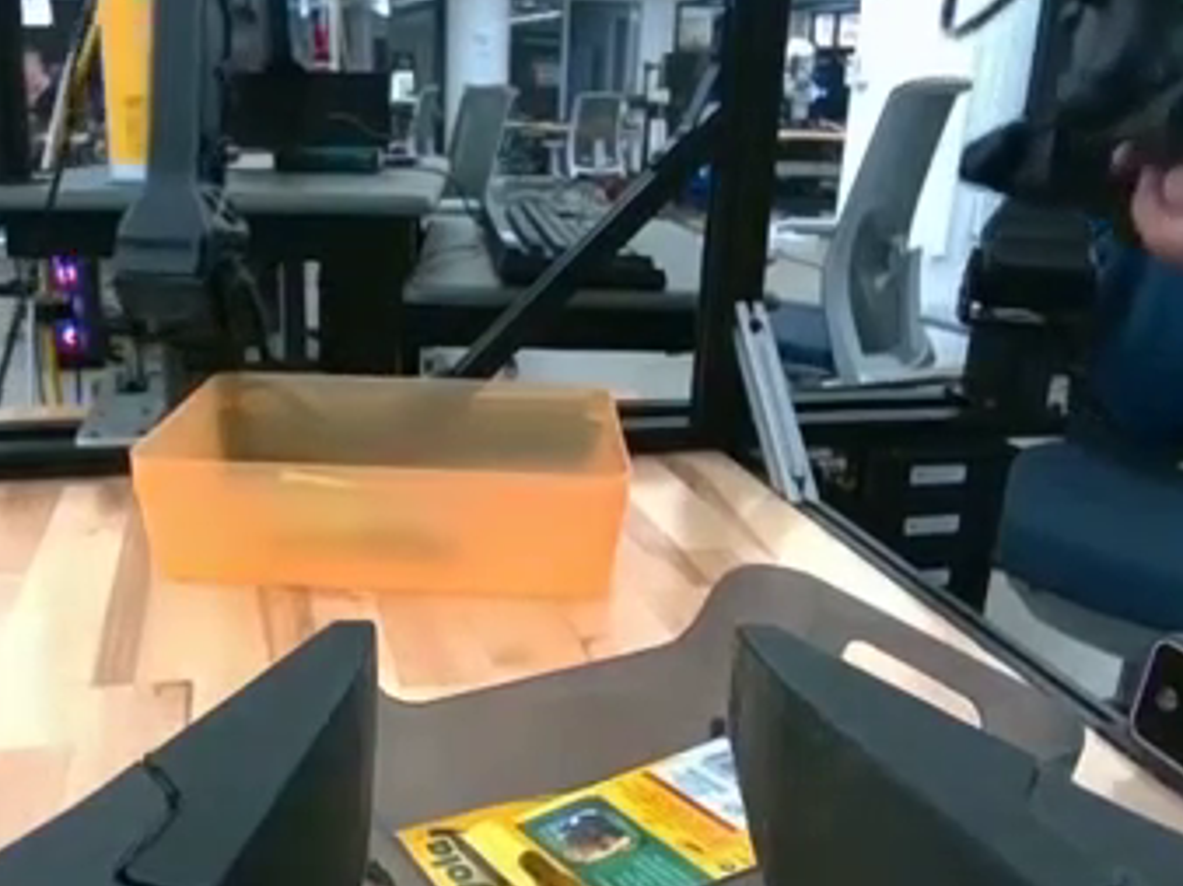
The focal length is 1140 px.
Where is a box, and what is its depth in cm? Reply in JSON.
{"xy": [337, 481], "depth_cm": 55.9}
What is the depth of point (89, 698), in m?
0.476
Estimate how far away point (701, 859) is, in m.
0.324
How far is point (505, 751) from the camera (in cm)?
40.9
